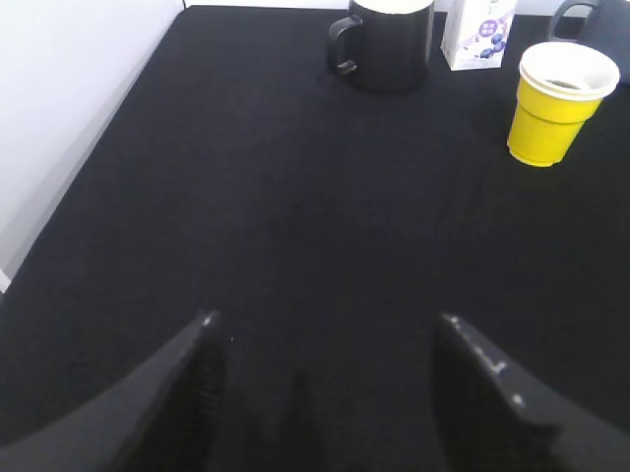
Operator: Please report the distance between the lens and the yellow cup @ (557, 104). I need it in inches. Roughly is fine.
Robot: 15 inches
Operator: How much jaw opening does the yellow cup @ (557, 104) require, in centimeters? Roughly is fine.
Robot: 6 centimeters
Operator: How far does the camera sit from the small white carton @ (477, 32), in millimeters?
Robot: 502 millimeters
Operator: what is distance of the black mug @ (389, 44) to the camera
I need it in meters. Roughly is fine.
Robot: 0.47 meters
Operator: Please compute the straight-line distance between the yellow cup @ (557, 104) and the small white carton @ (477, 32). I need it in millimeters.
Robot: 168 millimeters
